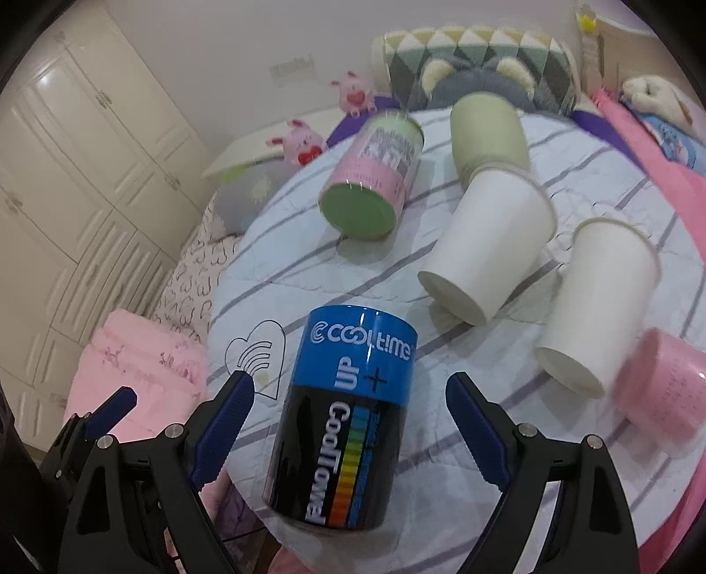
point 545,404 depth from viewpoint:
12 centimetres.
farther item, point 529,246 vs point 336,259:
Point 336,259.
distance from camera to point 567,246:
16 centimetres.
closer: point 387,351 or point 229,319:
Point 387,351.
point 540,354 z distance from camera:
12 centimetres.
